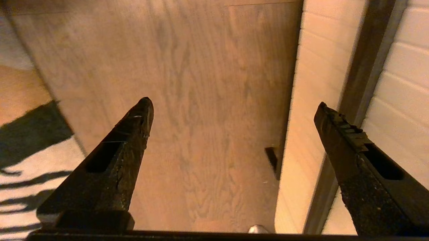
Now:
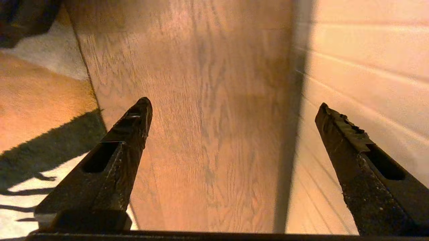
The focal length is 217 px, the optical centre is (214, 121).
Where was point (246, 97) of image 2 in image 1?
[216, 82]
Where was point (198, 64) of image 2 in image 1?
[159, 47]
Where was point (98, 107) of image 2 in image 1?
[52, 99]
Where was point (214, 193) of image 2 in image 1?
[190, 180]
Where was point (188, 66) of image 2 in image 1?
[147, 51]
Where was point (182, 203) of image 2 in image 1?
[159, 190]
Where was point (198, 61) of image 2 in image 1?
[158, 44]
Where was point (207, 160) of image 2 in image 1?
[179, 148]
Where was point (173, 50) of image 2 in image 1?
[128, 32]
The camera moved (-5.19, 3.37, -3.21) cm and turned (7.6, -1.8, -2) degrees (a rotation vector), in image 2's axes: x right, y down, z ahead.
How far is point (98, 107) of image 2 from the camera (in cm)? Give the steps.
In image 1: (52, 99)
Lens distortion: small
Without the rotation = (52, 99) rotated by (-7.6, 1.8, 2) degrees = (64, 123)
Disparity in x = 64 - 98 = -34 px
Pixels from centre = 64 - 214 = -150 px
Depth = (focal length · move right - pixels from centre · move ahead) / disparity = (217 · (-5.19) - (-150) · (-3.21)) / (-34) = (-1126.23 - 481.5) / (-34) = -1607.73 / (-34) = 47.3 cm
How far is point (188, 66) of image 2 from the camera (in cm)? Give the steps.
In image 1: (147, 51)
Lens distortion: small
Without the rotation = (147, 51) rotated by (-7.6, 1.8, 2) degrees = (158, 80)
Disparity in x = 158 - 188 = -30 px
Pixels from centre = 158 - 214 = -56 px
Depth = (focal length · move right - pixels from centre · move ahead) / disparity = (217 · (-5.19) - (-56) · (-3.21)) / (-30) = (-1126.23 - 179.76) / (-30) = -1305.99 / (-30) = 43.5 cm
